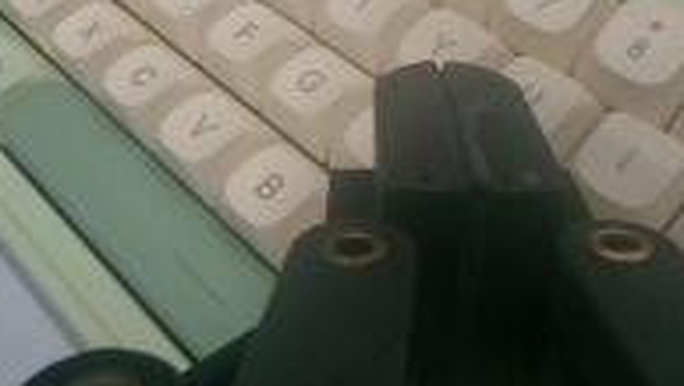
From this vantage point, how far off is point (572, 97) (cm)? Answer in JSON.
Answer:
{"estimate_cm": 11.9}
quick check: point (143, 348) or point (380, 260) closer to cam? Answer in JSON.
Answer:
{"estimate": "point (380, 260)"}
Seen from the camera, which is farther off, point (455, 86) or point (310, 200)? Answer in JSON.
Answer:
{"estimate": "point (310, 200)"}
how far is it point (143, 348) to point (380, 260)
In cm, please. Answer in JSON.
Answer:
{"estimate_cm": 6.8}
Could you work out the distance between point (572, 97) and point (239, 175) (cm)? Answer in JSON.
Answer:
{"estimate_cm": 5.5}
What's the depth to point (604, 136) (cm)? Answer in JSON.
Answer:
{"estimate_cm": 11.5}
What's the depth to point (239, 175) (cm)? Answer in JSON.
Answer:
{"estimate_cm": 12.9}
